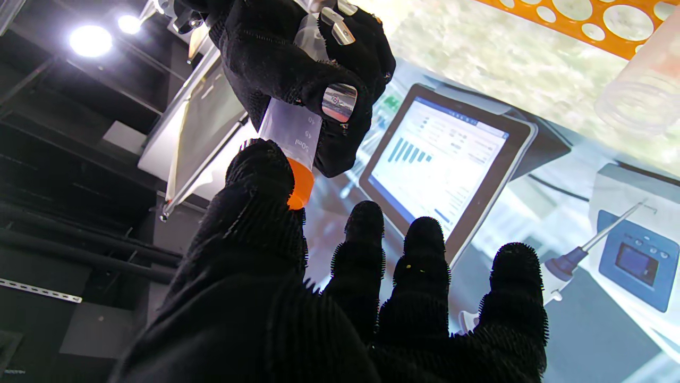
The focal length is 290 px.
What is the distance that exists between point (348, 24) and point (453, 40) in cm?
39.7

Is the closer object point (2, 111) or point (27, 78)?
point (2, 111)

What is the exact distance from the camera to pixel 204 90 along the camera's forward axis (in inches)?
85.78

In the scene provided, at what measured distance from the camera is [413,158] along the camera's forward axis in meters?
0.806

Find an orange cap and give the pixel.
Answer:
(302,183)

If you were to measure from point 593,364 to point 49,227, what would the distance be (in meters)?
3.478

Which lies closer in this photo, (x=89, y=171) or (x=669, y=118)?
(x=669, y=118)

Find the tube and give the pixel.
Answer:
(292, 127)

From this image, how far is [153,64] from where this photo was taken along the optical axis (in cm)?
430.8

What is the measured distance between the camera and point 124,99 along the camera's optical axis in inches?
140.68

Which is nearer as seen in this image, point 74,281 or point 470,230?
point 470,230

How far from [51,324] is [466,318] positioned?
244.3 centimetres

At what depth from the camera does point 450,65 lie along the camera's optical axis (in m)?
0.607

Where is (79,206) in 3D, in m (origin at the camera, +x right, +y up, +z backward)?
(-2.758, -0.174, -3.081)

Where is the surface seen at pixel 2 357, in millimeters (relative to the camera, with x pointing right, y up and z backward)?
(-1826, -909, -1537)

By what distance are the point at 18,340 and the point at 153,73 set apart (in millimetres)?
3824

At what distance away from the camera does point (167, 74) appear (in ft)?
14.433

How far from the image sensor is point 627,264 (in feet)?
1.461

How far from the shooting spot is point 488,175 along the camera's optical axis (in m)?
0.650
